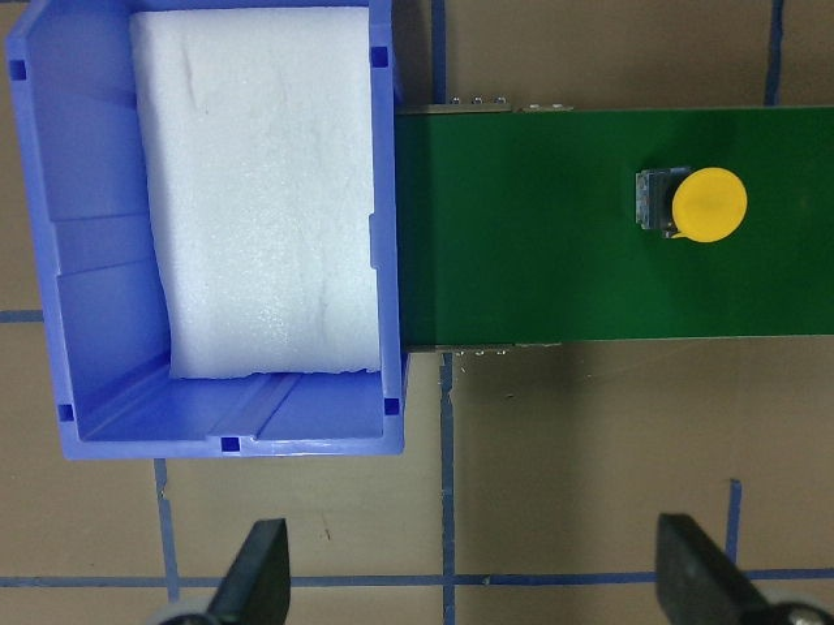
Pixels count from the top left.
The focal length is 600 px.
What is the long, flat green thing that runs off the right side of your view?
A conveyor belt
Tell me the sideways offset of the yellow button located at (705,206) relative to the end effector.
right 14.3 centimetres
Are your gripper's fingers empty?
Yes, there is nothing between your gripper's fingers.
Depth reading at the yellow button located at (705,206)?
about 33.2 centimetres
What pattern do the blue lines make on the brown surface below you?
A grid
